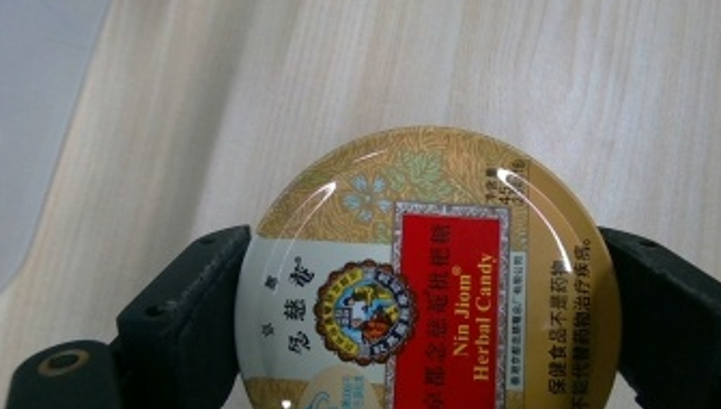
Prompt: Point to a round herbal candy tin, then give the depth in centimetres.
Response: (429, 304), 8.0 cm

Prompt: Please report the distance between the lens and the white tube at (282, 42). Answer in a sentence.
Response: I can't answer that: there isn't a white tube in the photo.

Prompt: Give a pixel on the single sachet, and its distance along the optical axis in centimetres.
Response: I don't see the single sachet anywhere in the frame.

